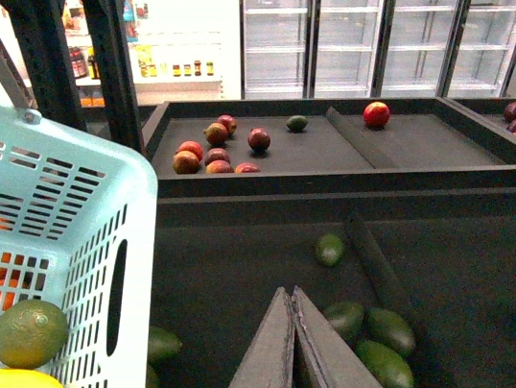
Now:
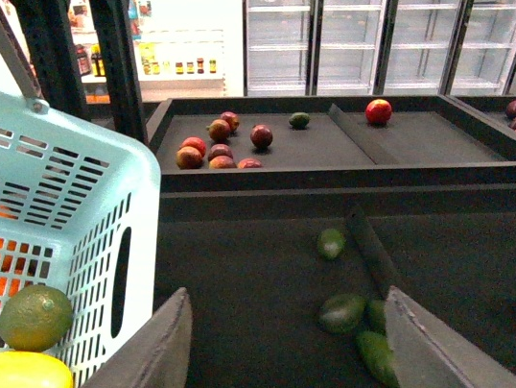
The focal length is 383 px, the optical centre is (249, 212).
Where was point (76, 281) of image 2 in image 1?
[72, 294]
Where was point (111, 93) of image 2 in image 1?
[106, 97]
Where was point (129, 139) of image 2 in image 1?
[125, 149]
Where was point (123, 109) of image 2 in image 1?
[118, 113]
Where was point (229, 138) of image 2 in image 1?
[227, 142]
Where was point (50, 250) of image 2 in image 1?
[45, 261]
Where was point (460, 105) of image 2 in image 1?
[458, 107]
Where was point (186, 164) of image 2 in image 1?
[183, 169]
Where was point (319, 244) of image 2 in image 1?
[318, 250]
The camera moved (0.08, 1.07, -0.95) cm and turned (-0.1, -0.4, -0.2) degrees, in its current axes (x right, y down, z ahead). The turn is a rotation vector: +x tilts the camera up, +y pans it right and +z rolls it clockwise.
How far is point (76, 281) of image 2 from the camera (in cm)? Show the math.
In image 1: (72, 294)
Lens distortion: small
With the camera's turn undone = (72, 294) rotated by (0.1, 0.4, 0.2) degrees = (75, 292)
Shift in y = 292 − 281 = 11 px
Pixels from centre = 292 − 212 = 80 px
Depth = (focal length × move down − pixels from centre × move ahead) / shift = (383 × 1.07 − 80 × (-0.95)) / 11 = (409.81 − (-76)) / 11 = 485.81 / 11 = 44.2 cm
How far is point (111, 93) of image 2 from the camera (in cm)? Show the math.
In image 1: (106, 97)
Lens distortion: small
With the camera's turn undone = (106, 97) rotated by (0.1, 0.4, 0.2) degrees = (109, 96)
Shift in y = 96 − 93 = 3 px, too small to triangulate
Estimated depth ≈ 84.3 cm
